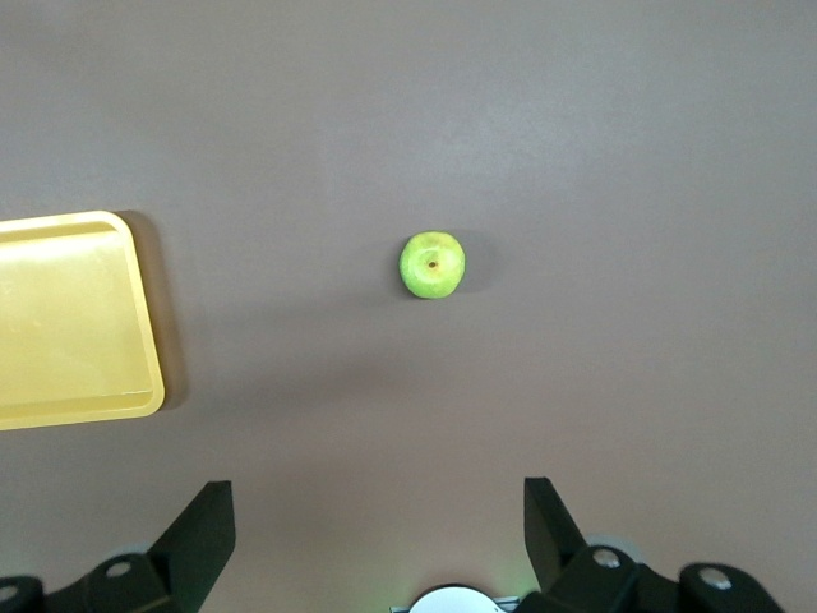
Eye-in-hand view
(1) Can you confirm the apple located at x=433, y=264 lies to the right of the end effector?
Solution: yes
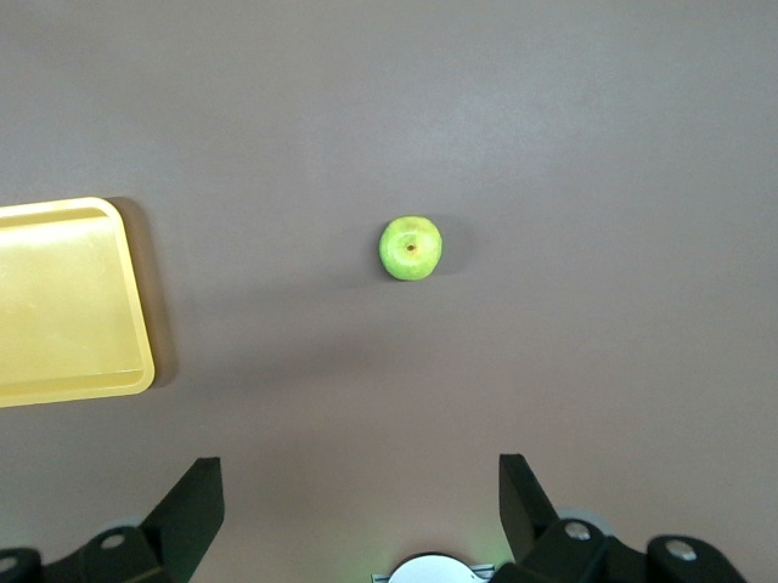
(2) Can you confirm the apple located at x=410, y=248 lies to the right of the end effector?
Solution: yes
